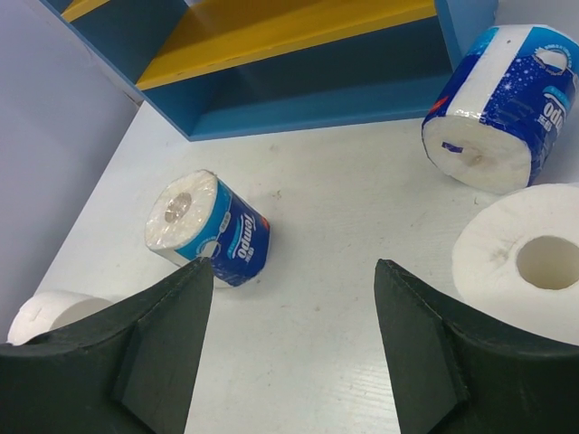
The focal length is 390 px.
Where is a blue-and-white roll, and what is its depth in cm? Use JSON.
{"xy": [205, 225], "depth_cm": 40.8}
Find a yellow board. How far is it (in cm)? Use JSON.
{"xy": [232, 32], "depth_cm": 55.5}
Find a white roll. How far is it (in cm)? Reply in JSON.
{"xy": [53, 309], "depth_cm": 47.5}
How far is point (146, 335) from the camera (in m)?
0.084
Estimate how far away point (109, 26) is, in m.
0.601
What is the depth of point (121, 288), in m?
0.605
